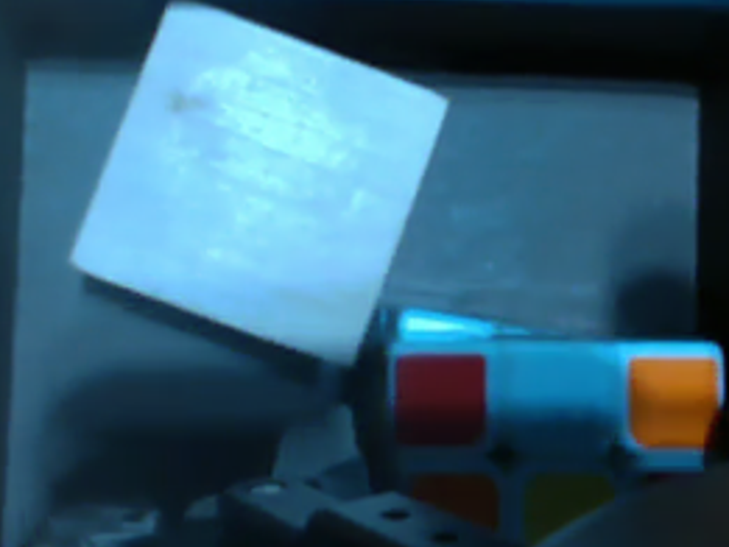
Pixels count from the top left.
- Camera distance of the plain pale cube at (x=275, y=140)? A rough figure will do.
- 20 cm or so.
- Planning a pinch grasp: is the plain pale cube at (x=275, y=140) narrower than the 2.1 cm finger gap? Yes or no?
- no
